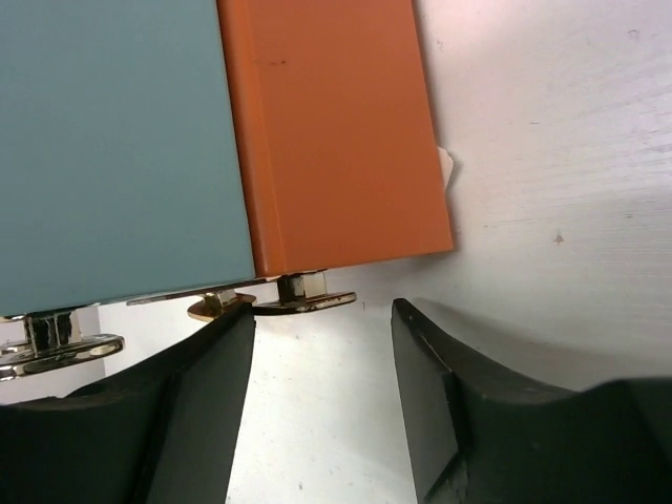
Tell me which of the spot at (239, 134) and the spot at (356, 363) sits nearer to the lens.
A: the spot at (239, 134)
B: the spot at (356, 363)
A
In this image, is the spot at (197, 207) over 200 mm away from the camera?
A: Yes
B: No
B
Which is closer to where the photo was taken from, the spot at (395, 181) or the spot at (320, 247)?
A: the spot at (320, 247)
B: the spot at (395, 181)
A
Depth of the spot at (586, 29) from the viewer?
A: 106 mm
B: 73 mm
A
